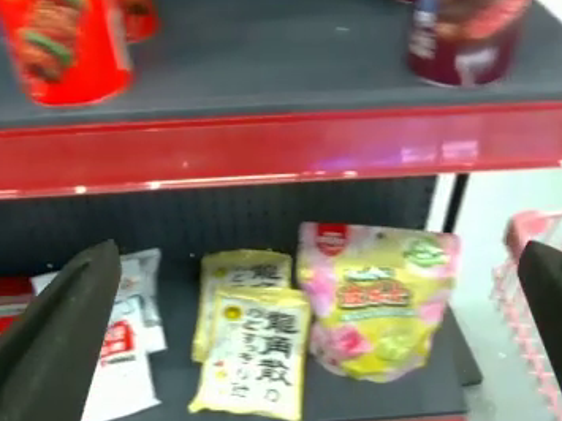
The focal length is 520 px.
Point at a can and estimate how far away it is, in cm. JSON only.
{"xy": [466, 22], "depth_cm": 29.3}
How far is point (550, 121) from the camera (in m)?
0.314
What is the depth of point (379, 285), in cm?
57.8
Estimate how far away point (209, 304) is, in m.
0.719
